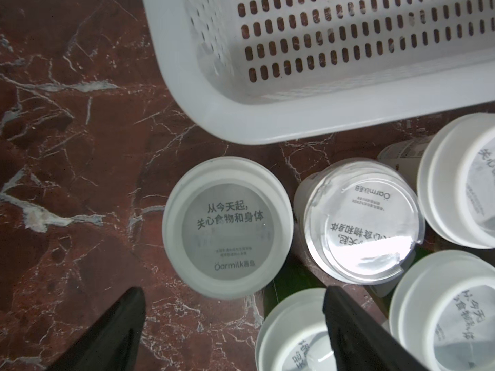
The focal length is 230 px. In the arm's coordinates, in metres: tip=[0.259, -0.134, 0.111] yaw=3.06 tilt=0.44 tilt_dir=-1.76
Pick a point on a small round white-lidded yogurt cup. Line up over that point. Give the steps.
Small round white-lidded yogurt cup: at (228, 217)
Spot straight below the gripper: (230, 260)
Offset right in the image ≈ -0.001 m
Offset up in the image ≈ 0.023 m
Image right, in the arm's axes = (cos(yaw), sin(yaw)) = (cos(3.06), sin(3.06)) = (-0.997, 0.082)
Image up, in the arm's axes = (-sin(yaw), cos(yaw)) = (-0.082, -0.997)
Move = offset right × image right + offset up × image up = -0.001 × (-0.997, 0.082) + 0.023 × (-0.082, -0.997) = (-0.001, -0.023) m
Target = tip + move = (0.259, -0.134) + (-0.001, -0.023) = (0.258, -0.157) m
Distance to move = √((-0.001)² + (-0.023)²) = 0.023 m
Lined up already (within 0.02 m)? 0.023 ≥ 0.02, so no
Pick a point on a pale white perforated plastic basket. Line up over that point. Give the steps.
Pale white perforated plastic basket: at (294, 51)
Spot straight below the gripper: (230, 260)
Offset right in the image ≈ 0.053 m
Offset up in the image ≈ 0.135 m
Image right, in the arm's axes = (cos(yaw), sin(yaw)) = (cos(3.06), sin(3.06)) = (-0.997, 0.082)
Image up, in the arm's axes = (-sin(yaw), cos(yaw)) = (-0.082, -0.997)
Move = offset right × image right + offset up × image up = 0.053 × (-0.997, 0.082) + 0.135 × (-0.082, -0.997) = (-0.064, -0.130) m
Target = tip + move = (0.259, -0.134) + (-0.064, -0.130) = (0.195, -0.264) m
Distance to move = √((-0.064)² + (-0.130)²) = 0.145 m
Lined up already (within 0.02 m)? 0.145 ≥ 0.02, so no
